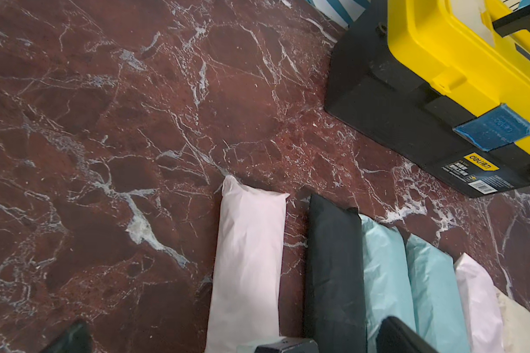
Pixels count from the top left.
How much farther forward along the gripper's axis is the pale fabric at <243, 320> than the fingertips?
10.4 cm
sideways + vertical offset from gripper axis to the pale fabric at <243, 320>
right by 0.7 cm, down by 13.6 cm
